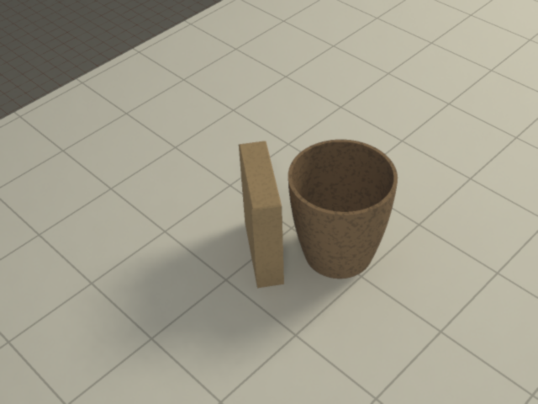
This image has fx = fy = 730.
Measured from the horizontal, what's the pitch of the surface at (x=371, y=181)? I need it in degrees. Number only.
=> 84
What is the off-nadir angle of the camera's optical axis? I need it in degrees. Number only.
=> 44
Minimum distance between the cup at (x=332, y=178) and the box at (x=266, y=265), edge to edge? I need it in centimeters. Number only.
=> 0.7
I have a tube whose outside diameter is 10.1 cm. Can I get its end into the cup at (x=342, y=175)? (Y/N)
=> N
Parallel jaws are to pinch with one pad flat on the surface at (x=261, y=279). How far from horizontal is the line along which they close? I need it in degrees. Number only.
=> 0
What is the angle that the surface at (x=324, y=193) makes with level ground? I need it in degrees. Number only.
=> 81
